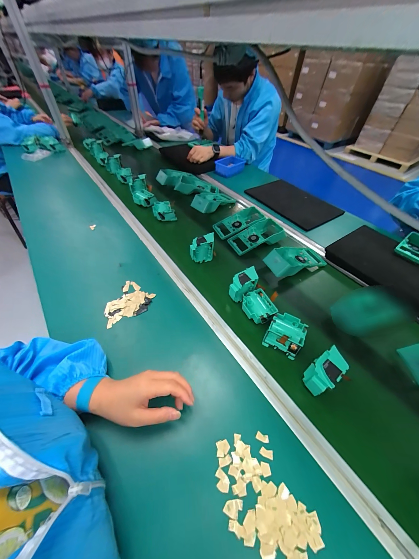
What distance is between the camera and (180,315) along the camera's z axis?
493 mm

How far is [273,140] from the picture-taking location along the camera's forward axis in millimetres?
1267

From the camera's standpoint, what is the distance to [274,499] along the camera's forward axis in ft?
0.975

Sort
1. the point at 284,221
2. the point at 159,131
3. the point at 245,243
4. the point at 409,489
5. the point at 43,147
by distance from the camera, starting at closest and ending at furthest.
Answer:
1. the point at 409,489
2. the point at 245,243
3. the point at 284,221
4. the point at 43,147
5. the point at 159,131

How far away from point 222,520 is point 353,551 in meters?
0.176

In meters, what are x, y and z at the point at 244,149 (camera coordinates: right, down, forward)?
(0.188, -0.705, 1.109)

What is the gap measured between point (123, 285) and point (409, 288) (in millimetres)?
770

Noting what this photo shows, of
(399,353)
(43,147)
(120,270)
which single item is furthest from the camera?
(43,147)

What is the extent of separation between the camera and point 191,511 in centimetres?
29.0

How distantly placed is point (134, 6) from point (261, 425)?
0.663 metres

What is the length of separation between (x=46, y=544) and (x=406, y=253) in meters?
0.906

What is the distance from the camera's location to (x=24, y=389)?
252mm

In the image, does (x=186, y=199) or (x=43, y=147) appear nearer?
(x=186, y=199)

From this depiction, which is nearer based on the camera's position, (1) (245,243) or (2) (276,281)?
(2) (276,281)

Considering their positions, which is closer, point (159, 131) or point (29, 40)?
point (29, 40)

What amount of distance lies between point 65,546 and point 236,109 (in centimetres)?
160.5

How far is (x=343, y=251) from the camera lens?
619 millimetres

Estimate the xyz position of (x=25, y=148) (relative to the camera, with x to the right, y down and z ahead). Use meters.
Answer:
(-0.986, -0.701, 1.100)

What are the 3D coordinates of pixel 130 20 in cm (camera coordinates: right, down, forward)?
(-11.7, -38.4, 30.4)

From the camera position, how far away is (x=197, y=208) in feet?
2.578

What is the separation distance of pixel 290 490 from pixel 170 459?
18.6 centimetres

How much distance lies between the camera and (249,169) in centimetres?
117.7

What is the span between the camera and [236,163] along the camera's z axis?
1.071 meters
